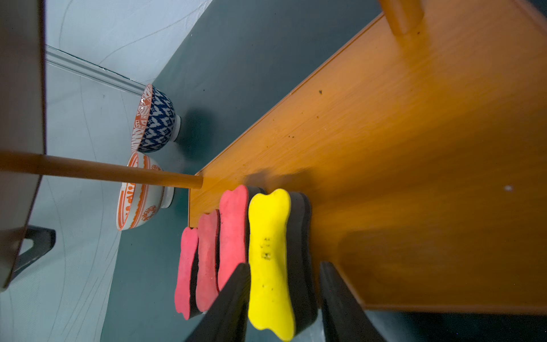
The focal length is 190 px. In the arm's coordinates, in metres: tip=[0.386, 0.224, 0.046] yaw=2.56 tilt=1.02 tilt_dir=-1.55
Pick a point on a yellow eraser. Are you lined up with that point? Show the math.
Yellow eraser: pixel (271, 252)
Going straight down, the gripper lands at: (288, 278)
Offset right in the picture ≈ -0.009 m
Offset up in the picture ≈ 0.011 m
Picture right, in the arm's axes = (cos(yaw), sin(yaw)) = (cos(2.56), sin(2.56)) = (-0.836, 0.549)
Picture up, in the arm's axes = (-sin(yaw), cos(yaw)) = (-0.549, -0.836)
Move = offset right * picture right + offset up * picture up = -0.009 * (-0.836, 0.549) + 0.011 * (-0.549, -0.836) = (0.001, -0.014) m
New position = tip + move = (0.386, 0.224) + (0.001, -0.014) = (0.387, 0.210) m
Length of the move = sqrt(0.001^2 + (-0.014)^2) = 0.014 m
Lined up (within 0.02 m)? 0.014 < 0.02, so yes
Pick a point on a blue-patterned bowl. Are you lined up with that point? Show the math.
Blue-patterned bowl: pixel (155, 118)
Going straight down, the gripper lands at: (288, 278)
Offset right in the picture ≈ -0.253 m
Offset up in the picture ≈ 0.181 m
Picture right, in the arm's axes = (cos(yaw), sin(yaw)) = (cos(2.56), sin(2.56)) = (-0.836, 0.549)
Picture up, in the arm's axes = (-sin(yaw), cos(yaw)) = (-0.549, -0.836)
Move = offset right * picture right + offset up * picture up = -0.253 * (-0.836, 0.549) + 0.181 * (-0.549, -0.836) = (0.112, -0.290) m
New position = tip + move = (0.386, 0.224) + (0.112, -0.290) = (0.498, -0.066) m
Length of the move = sqrt(0.112^2 + (-0.290)^2) = 0.311 m
Lined up (within 0.02 m)? 0.311 >= 0.02, so no
